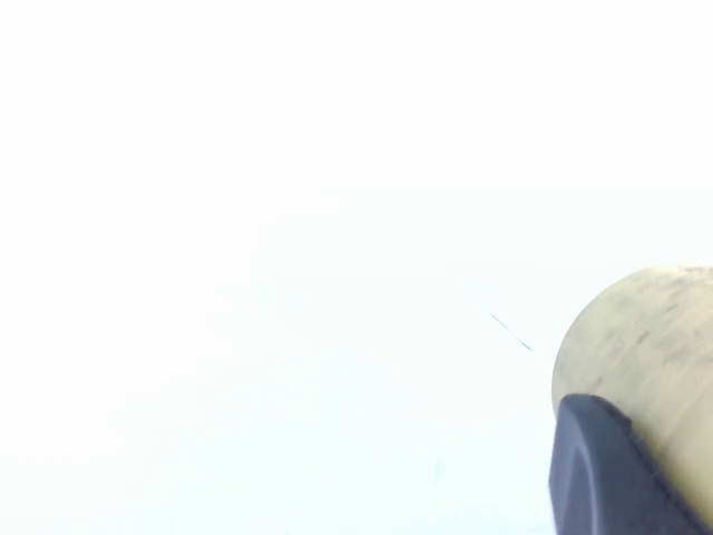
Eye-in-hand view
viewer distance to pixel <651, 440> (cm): 10
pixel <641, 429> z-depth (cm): 10
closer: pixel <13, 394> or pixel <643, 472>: pixel <643, 472>
